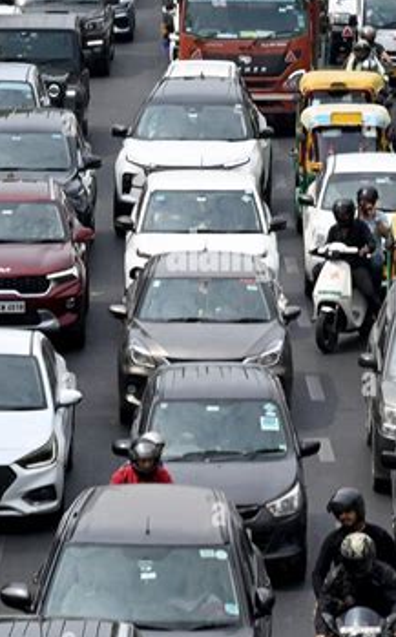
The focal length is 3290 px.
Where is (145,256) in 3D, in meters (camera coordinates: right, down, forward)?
(-0.48, -0.56, 29.74)

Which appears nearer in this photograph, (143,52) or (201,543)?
(201,543)

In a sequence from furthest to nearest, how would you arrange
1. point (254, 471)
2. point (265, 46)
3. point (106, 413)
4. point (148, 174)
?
point (265, 46)
point (148, 174)
point (106, 413)
point (254, 471)

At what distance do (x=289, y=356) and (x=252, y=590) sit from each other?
799 centimetres

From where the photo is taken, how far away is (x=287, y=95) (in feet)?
133

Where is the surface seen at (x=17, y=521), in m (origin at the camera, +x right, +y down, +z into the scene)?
(-1.27, 1.43, 23.20)

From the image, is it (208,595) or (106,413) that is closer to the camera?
(208,595)

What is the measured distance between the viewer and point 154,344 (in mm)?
26004

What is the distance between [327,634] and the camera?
58.1 ft

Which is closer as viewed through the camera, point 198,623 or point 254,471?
point 198,623

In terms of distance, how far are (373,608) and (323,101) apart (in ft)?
64.3

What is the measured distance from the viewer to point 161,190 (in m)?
30.8

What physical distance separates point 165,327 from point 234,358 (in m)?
0.81

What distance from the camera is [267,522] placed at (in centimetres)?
2183

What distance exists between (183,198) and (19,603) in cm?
1295

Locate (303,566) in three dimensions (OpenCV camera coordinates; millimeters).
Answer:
(710, 1665, 22082)

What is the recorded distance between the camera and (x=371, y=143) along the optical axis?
114 feet

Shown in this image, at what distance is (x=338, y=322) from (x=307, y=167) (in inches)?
212

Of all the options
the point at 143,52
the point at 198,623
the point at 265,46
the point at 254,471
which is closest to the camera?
the point at 198,623

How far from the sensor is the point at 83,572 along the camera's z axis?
18465 mm

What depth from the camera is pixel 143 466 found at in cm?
2012

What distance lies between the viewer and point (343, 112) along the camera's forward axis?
34761 millimetres

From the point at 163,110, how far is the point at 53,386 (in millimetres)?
11580
